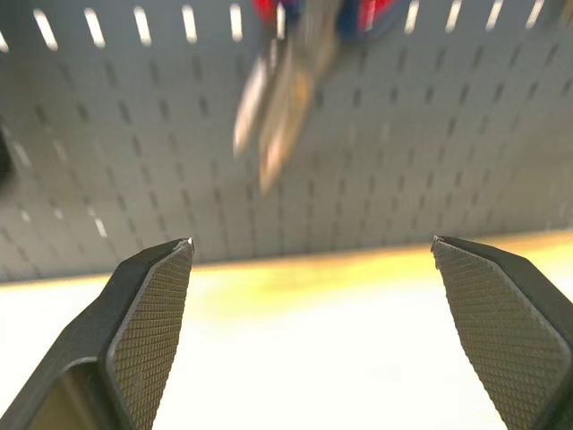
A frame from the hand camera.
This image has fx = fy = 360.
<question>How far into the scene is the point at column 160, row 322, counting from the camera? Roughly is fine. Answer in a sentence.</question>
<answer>The depth is 3 inches.</answer>
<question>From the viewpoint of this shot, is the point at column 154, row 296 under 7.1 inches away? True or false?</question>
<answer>true</answer>
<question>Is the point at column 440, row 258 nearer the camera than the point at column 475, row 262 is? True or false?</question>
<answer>false</answer>
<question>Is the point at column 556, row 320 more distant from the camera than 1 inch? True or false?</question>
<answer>true</answer>
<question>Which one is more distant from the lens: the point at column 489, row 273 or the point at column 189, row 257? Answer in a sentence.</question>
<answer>My answer is the point at column 189, row 257.</answer>
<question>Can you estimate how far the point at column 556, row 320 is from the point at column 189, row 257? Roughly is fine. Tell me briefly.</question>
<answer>Straight line: 3 inches.</answer>
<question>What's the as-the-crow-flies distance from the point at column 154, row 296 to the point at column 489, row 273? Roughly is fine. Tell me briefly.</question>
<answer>Just about 3 inches.</answer>
